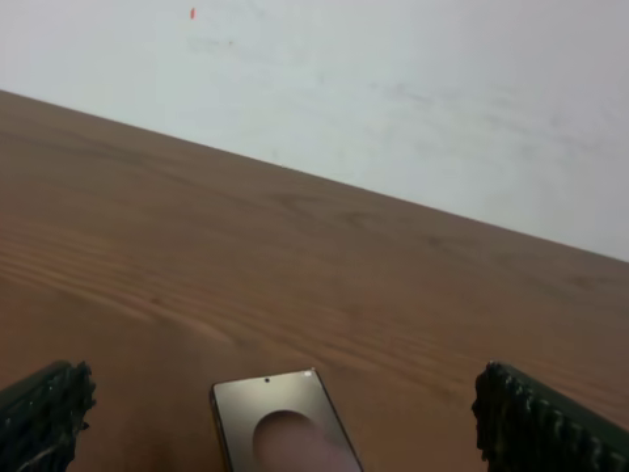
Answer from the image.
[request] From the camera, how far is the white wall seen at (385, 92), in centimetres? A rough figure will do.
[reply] 56
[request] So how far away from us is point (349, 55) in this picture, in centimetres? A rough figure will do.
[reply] 54
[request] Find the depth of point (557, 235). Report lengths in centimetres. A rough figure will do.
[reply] 66
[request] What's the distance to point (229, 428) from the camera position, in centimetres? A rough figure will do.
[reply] 25
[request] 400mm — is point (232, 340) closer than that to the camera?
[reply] Yes
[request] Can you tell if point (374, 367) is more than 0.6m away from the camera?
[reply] No
